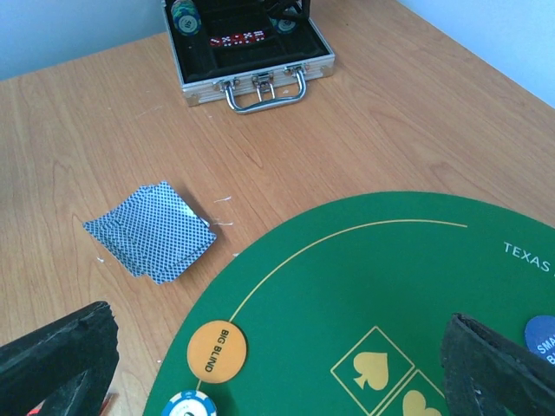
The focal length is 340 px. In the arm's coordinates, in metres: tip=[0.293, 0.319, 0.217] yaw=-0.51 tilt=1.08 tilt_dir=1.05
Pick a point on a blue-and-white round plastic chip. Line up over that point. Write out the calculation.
Blue-and-white round plastic chip: at (189, 402)
Where the gripper would land: (278, 393)
Gap right in the picture ~ -0.064 m
Gap up in the picture ~ -0.008 m
Picture right, in the arm's axes = (cos(yaw), sin(yaw)) = (cos(-0.51), sin(-0.51)) = (0.873, -0.488)
Picture up, in the arm's axes = (-sin(yaw), cos(yaw)) = (0.488, 0.873)
Move = gap right * picture right + gap up * picture up = -0.064 * (0.873, -0.488) + (-0.008) * (0.488, 0.873) = (-0.060, 0.024) m
Target = tip + move = (0.293, 0.319) + (-0.060, 0.024) = (0.233, 0.343) m
Length of the move = sqrt((-0.060)**2 + 0.024**2) = 0.065 m
Already lined up (within 0.02 m)? 0.065 >= 0.02, so no
